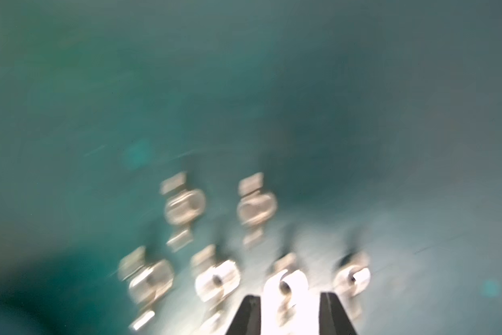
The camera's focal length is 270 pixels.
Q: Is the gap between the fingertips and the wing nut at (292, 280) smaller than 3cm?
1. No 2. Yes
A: 1
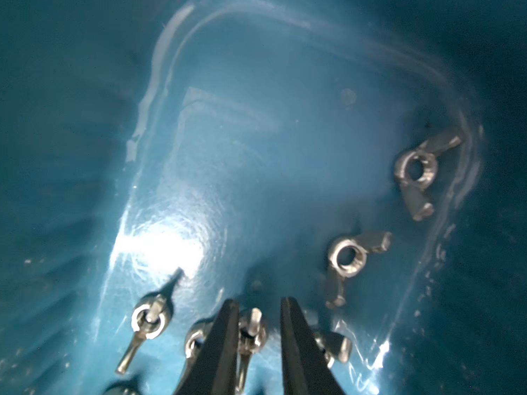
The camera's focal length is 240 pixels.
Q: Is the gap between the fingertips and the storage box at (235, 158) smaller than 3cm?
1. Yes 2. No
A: 2
